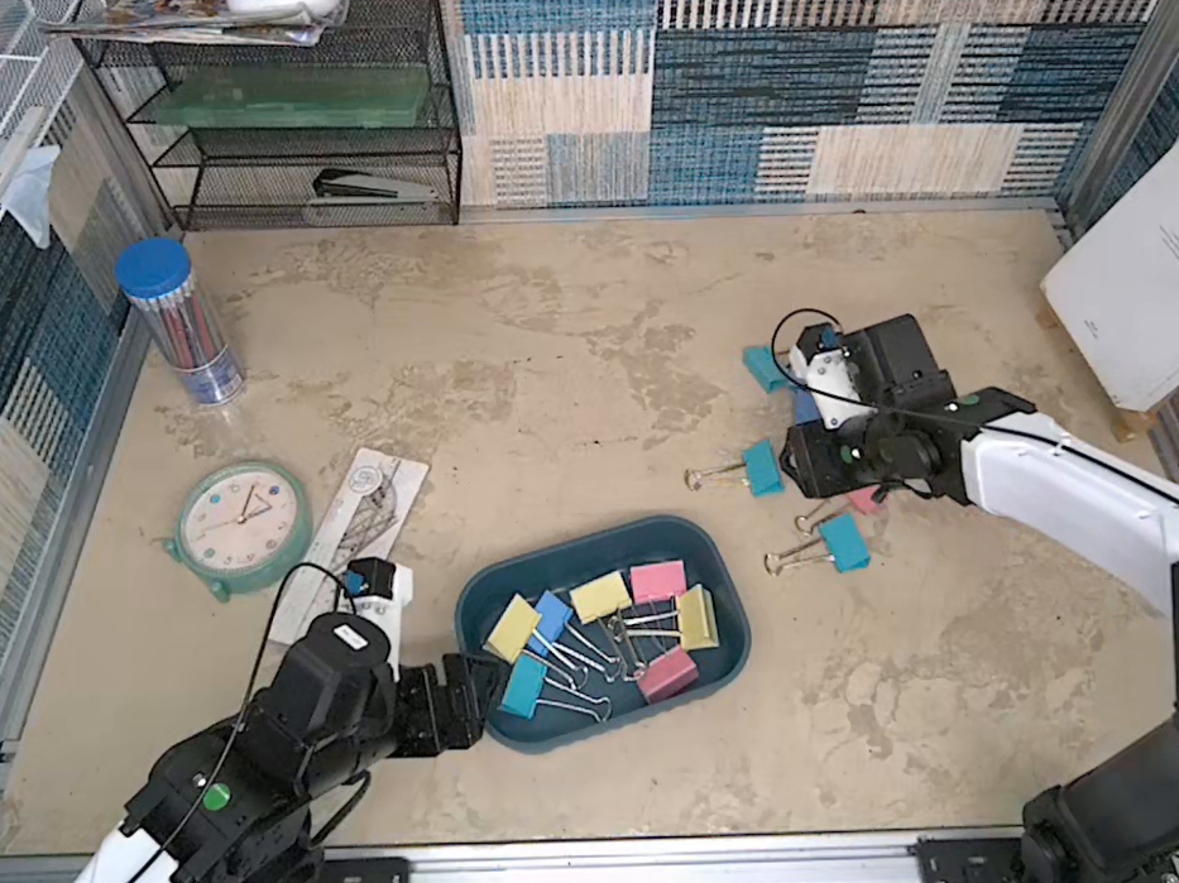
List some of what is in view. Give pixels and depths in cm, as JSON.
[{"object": "teal binder clip in box", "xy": [527, 676], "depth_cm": 84.5}, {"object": "black mesh shelf rack", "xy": [307, 86], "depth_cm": 108.6}, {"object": "black stapler on shelf", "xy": [331, 181], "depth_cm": 111.7}, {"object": "green round clock", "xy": [244, 526], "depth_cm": 93.6}, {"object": "magazine on shelf top", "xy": [295, 9], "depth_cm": 80.7}, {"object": "green tray on shelf", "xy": [296, 99], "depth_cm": 98.5}]
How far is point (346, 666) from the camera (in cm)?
61.0
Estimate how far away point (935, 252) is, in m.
1.189
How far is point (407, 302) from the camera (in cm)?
114.5
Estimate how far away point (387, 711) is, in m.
0.700
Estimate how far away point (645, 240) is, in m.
1.204
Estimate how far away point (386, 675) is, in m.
0.631
